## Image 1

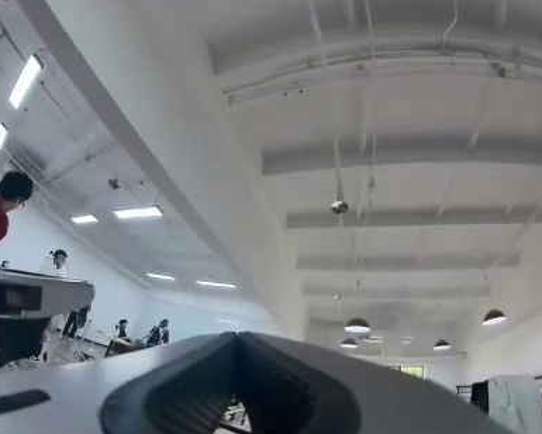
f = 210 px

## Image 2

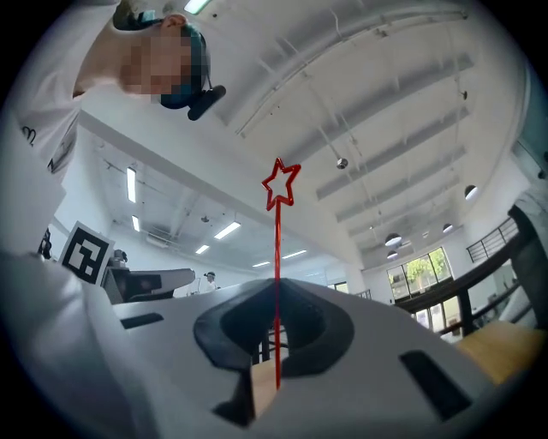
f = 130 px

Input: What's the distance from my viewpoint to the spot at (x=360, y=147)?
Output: 242 centimetres
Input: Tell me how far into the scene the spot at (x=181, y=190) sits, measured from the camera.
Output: 310 centimetres
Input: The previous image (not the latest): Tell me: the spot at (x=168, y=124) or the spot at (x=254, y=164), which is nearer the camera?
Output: the spot at (x=168, y=124)
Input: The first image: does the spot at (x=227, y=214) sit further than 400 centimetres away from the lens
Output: nope
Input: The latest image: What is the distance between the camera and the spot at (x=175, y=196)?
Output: 328 centimetres
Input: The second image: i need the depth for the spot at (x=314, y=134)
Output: 219 centimetres
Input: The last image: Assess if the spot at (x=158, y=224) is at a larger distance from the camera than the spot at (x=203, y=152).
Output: yep
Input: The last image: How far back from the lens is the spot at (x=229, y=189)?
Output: 138 centimetres
